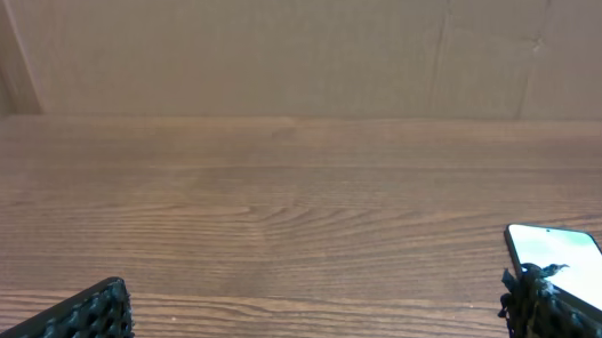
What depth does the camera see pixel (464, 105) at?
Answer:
about 59.4 centimeters
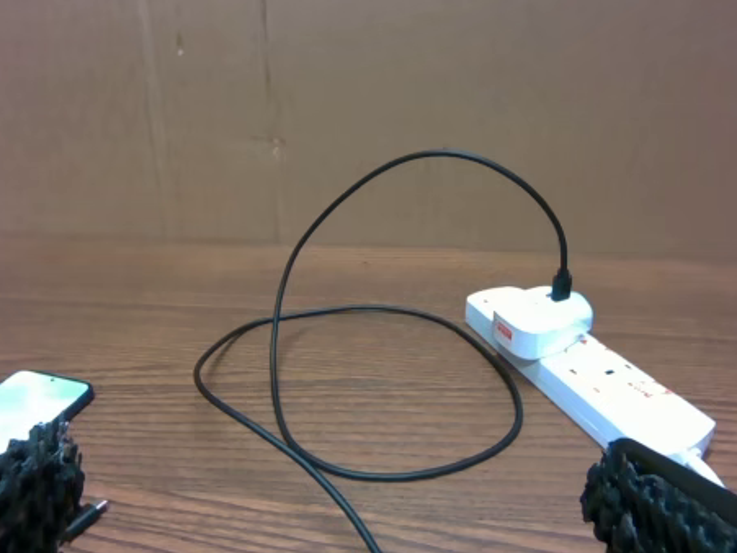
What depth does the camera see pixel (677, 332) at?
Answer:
about 46.7 centimeters
